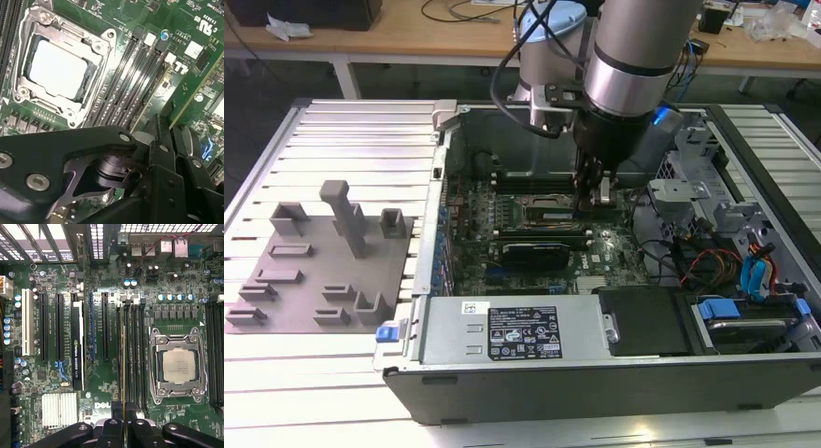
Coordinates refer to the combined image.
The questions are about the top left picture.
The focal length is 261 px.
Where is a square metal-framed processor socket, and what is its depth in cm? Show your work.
Location: (58, 70)
Edge pixels: (19, 41), (103, 81)
Span in the image = sqrt((103 - 19)^2 + (81 - 41)^2) = 93 px
True span: about 7.6 cm
Depth = focal length * true span / span in the image = 261 * 7.6 / 93 = 21.3 cm
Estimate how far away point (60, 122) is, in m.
0.26
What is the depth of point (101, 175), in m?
0.11
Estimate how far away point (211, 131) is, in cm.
25.4
